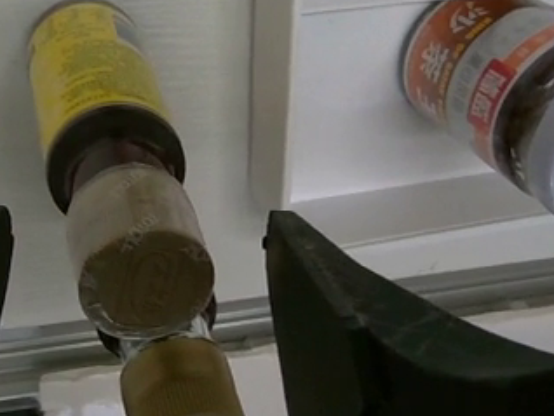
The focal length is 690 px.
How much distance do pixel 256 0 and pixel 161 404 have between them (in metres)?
0.16

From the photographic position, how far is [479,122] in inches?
10.01

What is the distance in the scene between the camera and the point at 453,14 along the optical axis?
27.5cm

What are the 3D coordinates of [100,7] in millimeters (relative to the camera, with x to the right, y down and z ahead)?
(-63, -72, 234)

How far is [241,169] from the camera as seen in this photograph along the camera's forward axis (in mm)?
309

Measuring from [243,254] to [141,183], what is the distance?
19.4 cm

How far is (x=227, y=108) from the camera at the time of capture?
0.954 ft

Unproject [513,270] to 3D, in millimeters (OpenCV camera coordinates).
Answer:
(126, 33, 401)

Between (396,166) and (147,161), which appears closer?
(147,161)

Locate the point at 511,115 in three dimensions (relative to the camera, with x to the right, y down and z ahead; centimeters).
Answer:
(7.6, -3.1, 24.0)

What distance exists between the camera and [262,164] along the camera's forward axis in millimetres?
292

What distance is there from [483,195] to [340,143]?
2.92 inches

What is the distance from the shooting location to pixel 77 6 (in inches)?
9.21

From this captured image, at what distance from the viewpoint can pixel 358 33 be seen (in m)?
0.29

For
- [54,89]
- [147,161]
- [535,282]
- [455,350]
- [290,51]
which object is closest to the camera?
[455,350]

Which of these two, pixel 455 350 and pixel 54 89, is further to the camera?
pixel 54 89

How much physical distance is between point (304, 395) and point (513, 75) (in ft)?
0.55

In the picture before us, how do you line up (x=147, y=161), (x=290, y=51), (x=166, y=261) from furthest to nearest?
1. (x=290, y=51)
2. (x=147, y=161)
3. (x=166, y=261)

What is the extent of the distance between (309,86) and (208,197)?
0.221 ft

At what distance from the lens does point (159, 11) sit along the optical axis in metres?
0.26

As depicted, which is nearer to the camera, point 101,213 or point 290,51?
point 101,213

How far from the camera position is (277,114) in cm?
26.2

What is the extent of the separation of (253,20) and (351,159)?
82 mm
